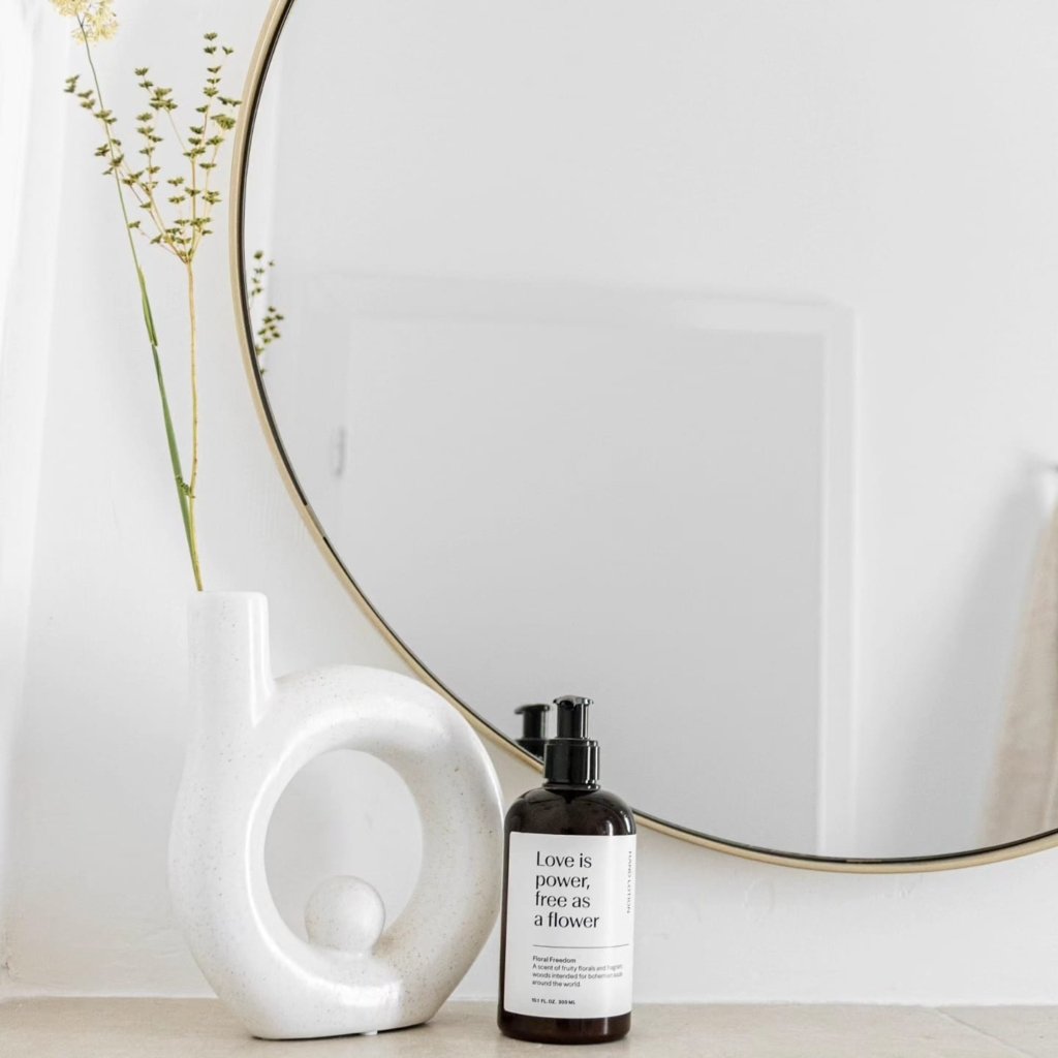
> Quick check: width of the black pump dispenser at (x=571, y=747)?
about 2.6 cm
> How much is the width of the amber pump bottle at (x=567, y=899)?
about 6.3 cm
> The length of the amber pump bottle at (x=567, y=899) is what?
about 16.7 cm
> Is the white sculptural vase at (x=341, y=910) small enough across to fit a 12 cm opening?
no
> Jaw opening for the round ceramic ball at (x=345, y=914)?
about 4.0 cm
